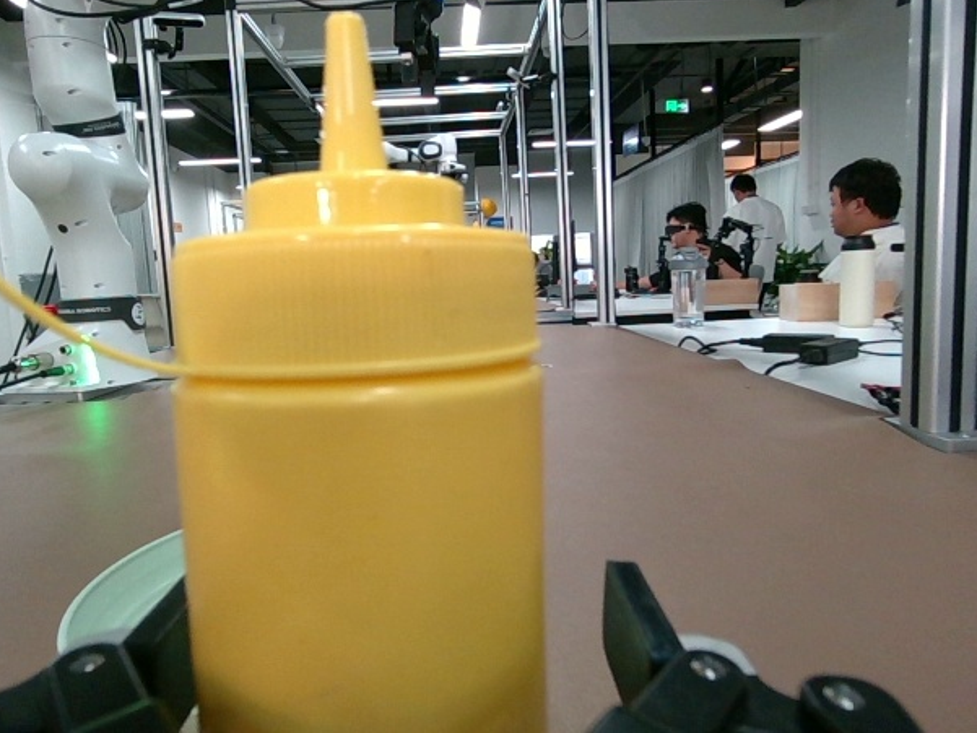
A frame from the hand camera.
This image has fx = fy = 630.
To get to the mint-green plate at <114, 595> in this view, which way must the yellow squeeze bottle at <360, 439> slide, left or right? Left.
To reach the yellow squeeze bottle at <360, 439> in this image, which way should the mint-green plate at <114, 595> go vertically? Up.
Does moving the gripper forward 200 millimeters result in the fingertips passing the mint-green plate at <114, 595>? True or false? True.
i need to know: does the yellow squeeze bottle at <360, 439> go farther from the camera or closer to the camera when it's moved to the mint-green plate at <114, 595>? Farther.
